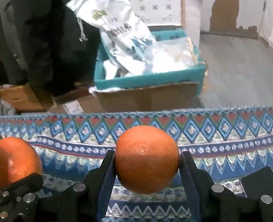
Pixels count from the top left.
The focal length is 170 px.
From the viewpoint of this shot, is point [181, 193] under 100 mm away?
no
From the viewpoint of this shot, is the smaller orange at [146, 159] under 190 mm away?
yes
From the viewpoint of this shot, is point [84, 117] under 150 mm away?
no
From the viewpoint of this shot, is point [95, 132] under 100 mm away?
no
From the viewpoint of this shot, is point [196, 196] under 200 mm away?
yes
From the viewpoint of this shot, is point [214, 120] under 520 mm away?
yes
